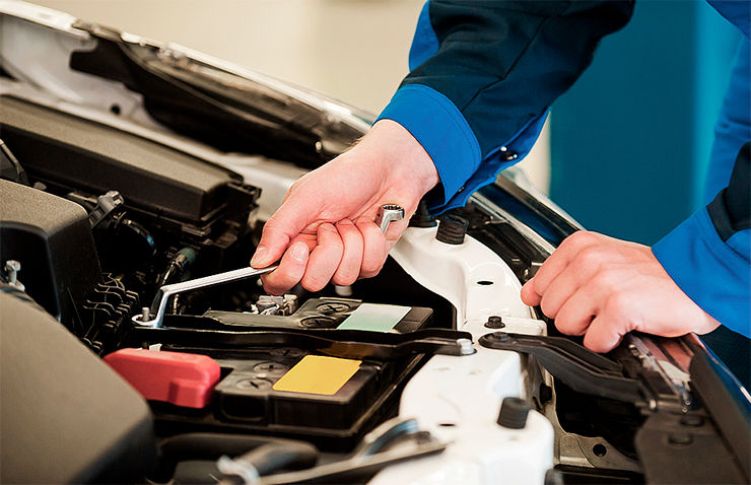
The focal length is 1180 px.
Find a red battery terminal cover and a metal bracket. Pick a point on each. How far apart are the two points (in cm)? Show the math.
Red battery terminal cover: at (167, 375), depth ≈ 75.8 cm
Metal bracket: at (311, 340), depth ≈ 81.4 cm
Gap in the image plane ≈ 9.1 cm
Depth gap = 81.4 - 75.8 = 5.6 cm
Distance = sqrt(gap in the image plane^2 + depth gap^2) = sqrt(9.1^2 + 5.6^2) = 10.7 cm
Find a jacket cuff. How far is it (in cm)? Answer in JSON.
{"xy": [437, 135], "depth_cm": 104.0}
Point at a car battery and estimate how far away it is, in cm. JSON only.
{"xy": [299, 376], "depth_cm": 76.7}
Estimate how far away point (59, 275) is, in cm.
83.0
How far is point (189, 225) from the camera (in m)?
1.02
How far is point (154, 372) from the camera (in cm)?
76.1
